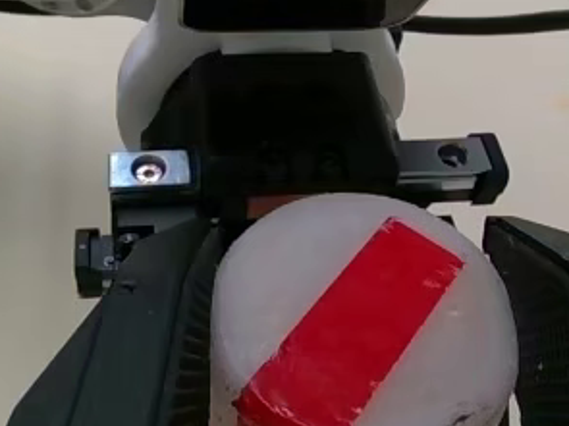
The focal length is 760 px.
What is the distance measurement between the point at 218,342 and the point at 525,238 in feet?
0.123

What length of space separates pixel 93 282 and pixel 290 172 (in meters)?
0.040

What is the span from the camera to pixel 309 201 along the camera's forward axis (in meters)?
0.099

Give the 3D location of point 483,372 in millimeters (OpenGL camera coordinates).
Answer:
(21, -17, -83)

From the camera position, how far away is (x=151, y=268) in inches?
3.29

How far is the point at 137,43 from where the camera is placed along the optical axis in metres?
0.154

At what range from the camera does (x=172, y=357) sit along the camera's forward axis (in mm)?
72

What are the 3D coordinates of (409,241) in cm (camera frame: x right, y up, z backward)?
(1.5, -0.3, -9.3)

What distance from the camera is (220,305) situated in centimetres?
8.8

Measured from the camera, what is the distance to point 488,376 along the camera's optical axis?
0.083 meters

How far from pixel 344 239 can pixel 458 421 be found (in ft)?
0.082

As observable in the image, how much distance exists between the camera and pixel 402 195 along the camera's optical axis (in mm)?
139

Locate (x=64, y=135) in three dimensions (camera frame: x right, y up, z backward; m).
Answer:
(-0.101, 0.035, -0.348)

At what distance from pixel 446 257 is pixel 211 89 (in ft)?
0.209

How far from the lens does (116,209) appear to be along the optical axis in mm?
131

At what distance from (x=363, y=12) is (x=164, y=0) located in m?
0.038

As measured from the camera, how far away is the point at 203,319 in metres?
0.086

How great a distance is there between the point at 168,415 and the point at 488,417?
3.6cm
